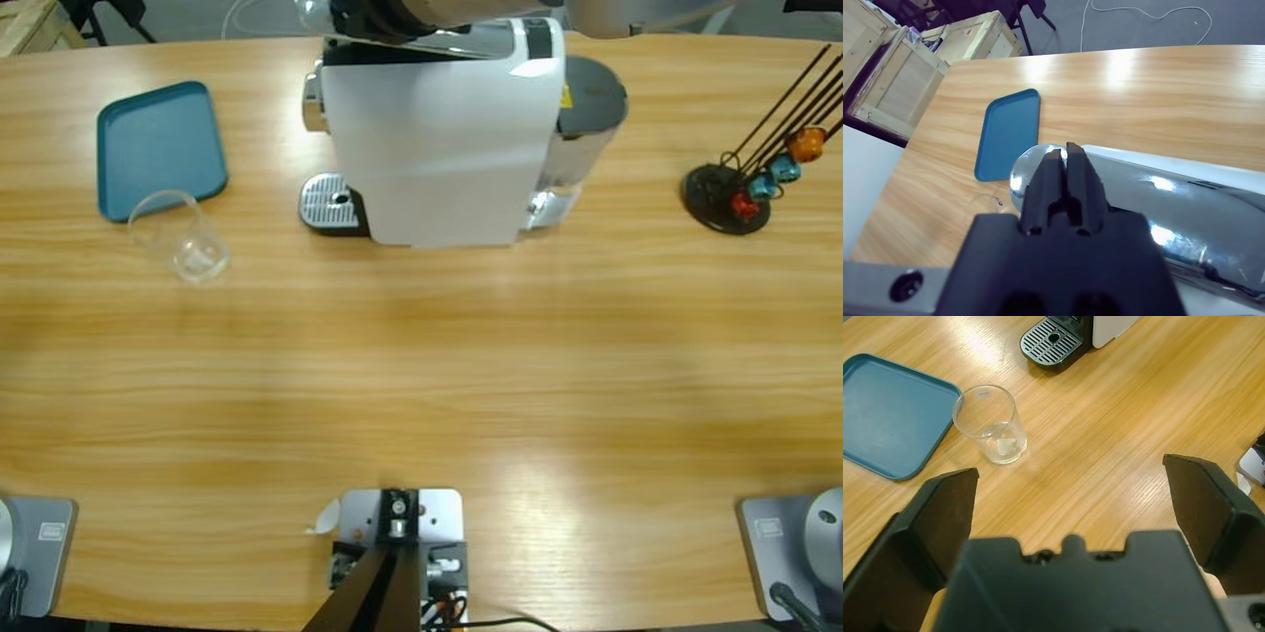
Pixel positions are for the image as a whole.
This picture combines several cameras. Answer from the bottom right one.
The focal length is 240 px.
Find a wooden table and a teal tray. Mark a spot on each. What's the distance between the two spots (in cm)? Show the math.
Wooden table: pixel (1145, 413), depth: about 36.0 cm
Teal tray: pixel (870, 413), depth: about 37.4 cm
Difference in the image plane: about 42.6 cm
Depth difference = 37.4 - 36.0 = 1.4 cm
Straight-line distance = sqrt(difference in the image plane^2 + depth difference^2) = sqrt(42.6^2 + 1.4^2) = 42.6 cm
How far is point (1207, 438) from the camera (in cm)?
34.5
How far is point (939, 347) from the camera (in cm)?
41.2
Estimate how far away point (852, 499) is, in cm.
33.4
